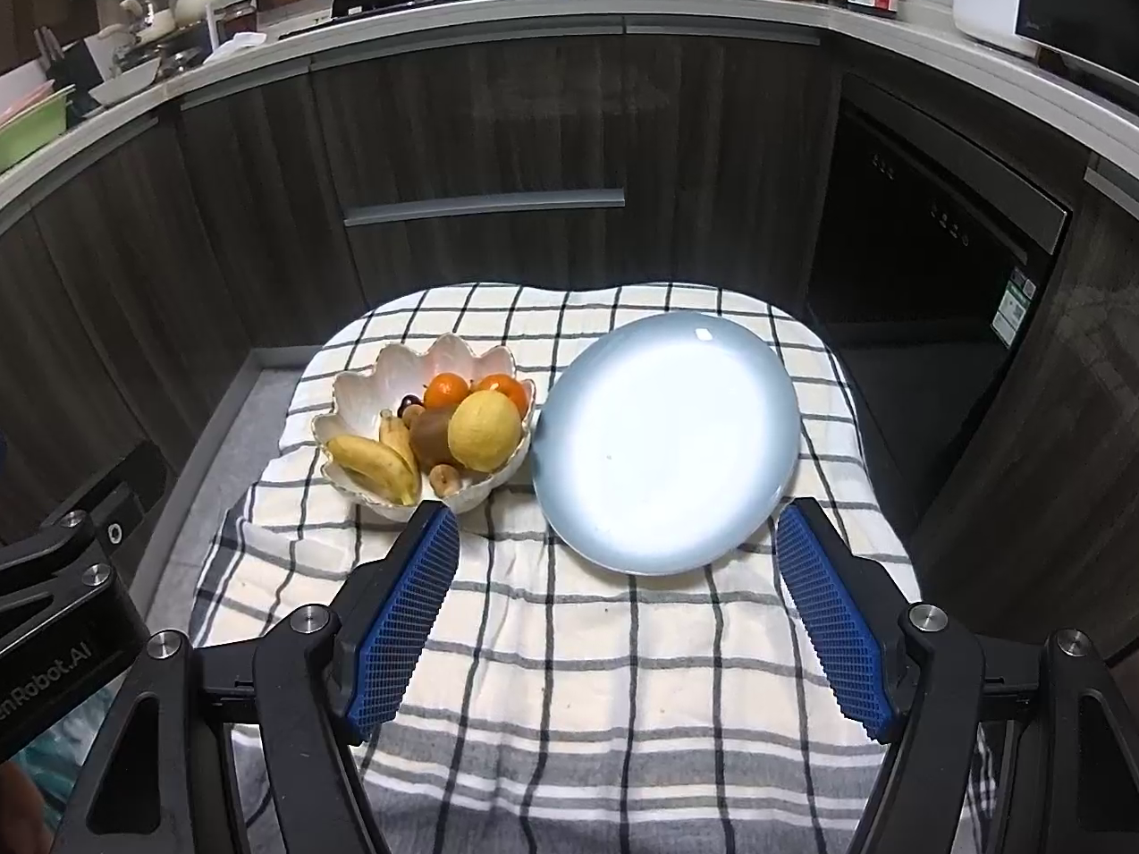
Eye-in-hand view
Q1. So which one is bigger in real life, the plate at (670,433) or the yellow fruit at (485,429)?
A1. The plate.

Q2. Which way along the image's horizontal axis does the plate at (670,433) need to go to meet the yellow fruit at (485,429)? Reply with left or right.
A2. Left.

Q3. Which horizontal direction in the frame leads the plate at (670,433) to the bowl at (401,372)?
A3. Left.

